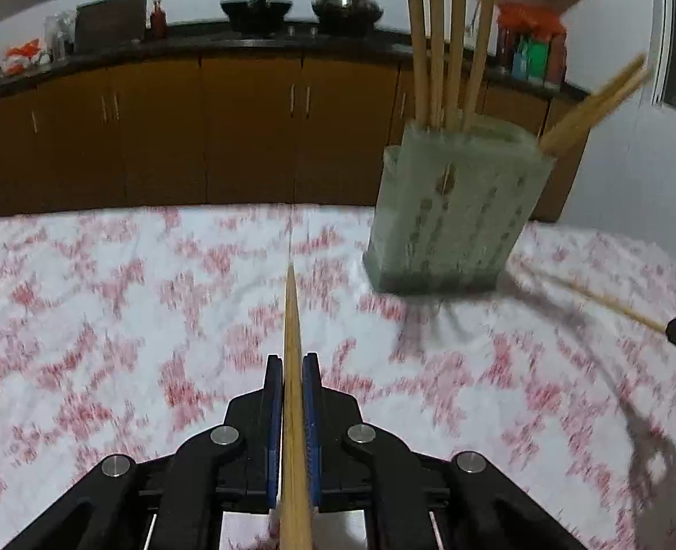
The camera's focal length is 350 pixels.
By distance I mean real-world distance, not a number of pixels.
Q1. How long would a straight line from the spot at pixel (47, 445) to the spot at pixel (452, 479) be? Tell me briefly.
A1. Somewhere around 226 mm.

Q2. The spot at pixel (86, 395) is how far from the camera? Tell me briefly.
A2. Estimated at 180 mm.

Q3. Is the distance from the camera to the spot at pixel (452, 479) greater than the distance to the spot at pixel (489, 154)? True or false?
A3. false

Q4. Tell me the distance between the camera and the spot at pixel (216, 198). Tell me briefly.
A4. Depth: 1456 mm.

Q5. camera to the spot at pixel (189, 418) distance pls
Tell me briefly.
A5. Estimated at 189 mm.

Q6. i need the depth for the spot at pixel (183, 339)
Tell me briefly.
A6. About 234 mm from the camera.

